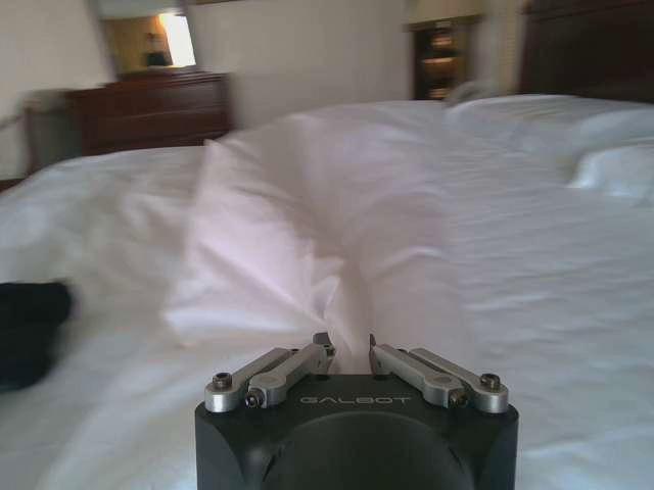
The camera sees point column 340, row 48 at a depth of 332.4 cm.
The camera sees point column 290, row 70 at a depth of 334.6 cm.
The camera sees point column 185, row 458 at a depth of 35.6 cm.
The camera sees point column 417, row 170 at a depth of 67.0 cm.
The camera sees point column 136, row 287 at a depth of 63.3 cm.
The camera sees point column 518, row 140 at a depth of 130.6 cm.
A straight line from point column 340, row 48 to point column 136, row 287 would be 323.1 cm long.
